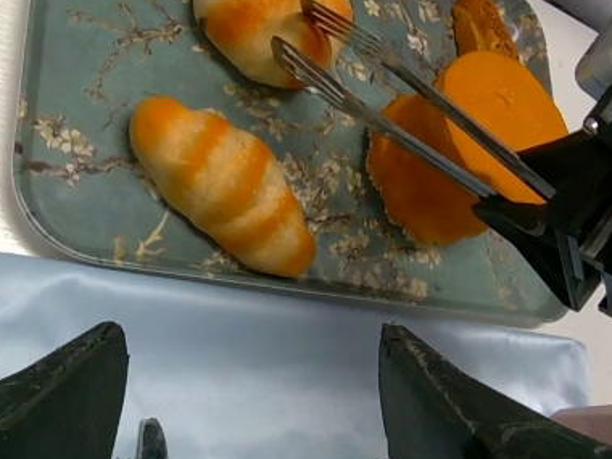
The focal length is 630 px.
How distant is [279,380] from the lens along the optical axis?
1.201 feet

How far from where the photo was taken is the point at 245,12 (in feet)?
1.23

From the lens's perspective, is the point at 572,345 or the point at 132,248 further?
the point at 572,345

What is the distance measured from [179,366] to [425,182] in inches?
7.54

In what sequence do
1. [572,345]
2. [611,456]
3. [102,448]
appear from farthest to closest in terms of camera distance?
[572,345] > [102,448] > [611,456]

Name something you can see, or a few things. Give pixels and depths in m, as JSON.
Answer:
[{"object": "large orange cylinder cake", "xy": [463, 148], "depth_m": 0.382}, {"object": "bread", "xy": [250, 2], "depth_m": 0.375}, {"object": "pale blue cloth", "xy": [253, 342], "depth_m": 0.360}, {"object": "ridged elongated roll", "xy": [221, 184], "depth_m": 0.338}, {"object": "flowered tray", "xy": [36, 116], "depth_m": 0.322}]

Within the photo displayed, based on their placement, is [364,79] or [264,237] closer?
[264,237]

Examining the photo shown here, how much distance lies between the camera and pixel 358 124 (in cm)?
45.3

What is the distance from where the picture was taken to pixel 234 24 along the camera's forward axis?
37.5 cm

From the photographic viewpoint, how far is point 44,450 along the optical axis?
0.304 feet

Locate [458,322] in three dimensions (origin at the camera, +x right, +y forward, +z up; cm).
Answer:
(11.0, 46.1, -6.8)

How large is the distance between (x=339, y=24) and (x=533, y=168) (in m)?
0.15

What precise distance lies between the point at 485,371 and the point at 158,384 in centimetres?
25.5

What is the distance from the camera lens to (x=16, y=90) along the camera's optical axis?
1.060ft

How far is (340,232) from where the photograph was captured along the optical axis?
0.42m

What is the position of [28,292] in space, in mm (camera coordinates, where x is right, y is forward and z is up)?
(-131, 289, -30)

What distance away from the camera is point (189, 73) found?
1.253ft

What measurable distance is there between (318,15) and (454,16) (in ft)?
0.70
